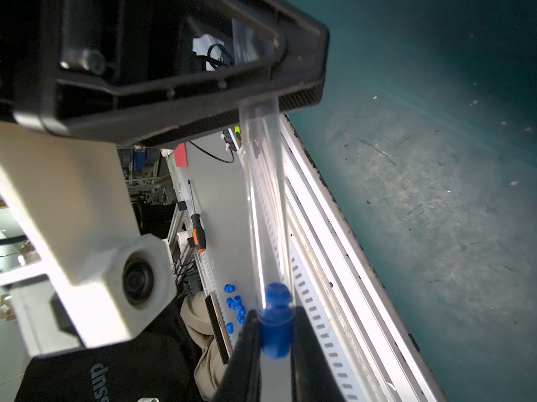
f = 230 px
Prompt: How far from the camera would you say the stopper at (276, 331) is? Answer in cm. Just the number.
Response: 7.9

